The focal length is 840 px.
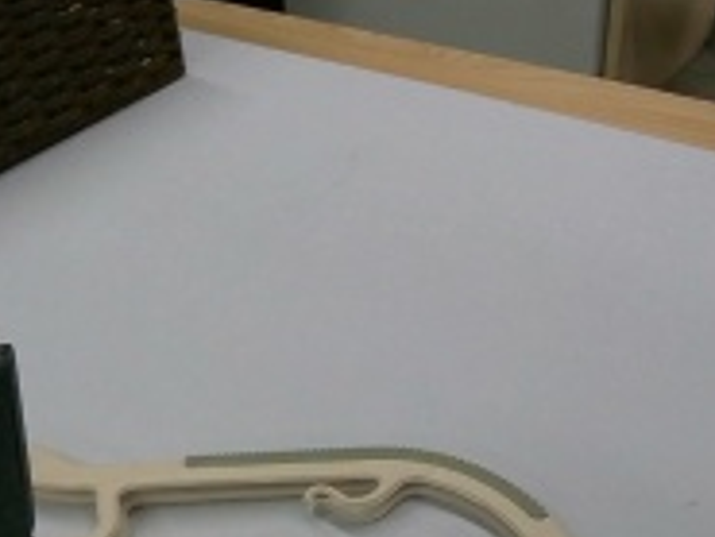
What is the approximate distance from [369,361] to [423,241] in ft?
0.28

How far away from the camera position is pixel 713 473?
0.895 ft

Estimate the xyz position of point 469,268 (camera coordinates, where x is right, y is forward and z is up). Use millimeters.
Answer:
(50, 375, 0)

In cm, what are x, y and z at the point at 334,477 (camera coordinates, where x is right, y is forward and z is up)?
(-0.8, 27.6, -7.0)

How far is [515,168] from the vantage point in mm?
441

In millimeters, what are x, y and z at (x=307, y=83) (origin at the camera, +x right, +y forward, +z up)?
(-32, 548, 119)

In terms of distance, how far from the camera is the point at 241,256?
1.304ft

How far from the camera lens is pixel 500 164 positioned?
0.45 metres

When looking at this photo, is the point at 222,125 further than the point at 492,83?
No

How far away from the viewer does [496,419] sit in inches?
11.84

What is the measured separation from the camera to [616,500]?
0.878 ft

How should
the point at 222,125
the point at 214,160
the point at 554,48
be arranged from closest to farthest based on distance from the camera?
the point at 214,160
the point at 222,125
the point at 554,48

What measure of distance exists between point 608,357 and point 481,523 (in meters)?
0.09

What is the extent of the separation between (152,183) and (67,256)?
0.235 feet

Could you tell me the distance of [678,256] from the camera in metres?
0.37

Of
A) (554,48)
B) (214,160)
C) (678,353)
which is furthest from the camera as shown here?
(554,48)

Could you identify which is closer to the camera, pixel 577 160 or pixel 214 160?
pixel 577 160

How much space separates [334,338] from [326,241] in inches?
2.79

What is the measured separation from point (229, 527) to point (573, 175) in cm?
25.5

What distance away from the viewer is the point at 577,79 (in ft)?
1.84

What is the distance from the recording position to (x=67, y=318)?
0.37m

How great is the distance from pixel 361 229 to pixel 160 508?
0.576 ft

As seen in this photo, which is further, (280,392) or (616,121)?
(616,121)
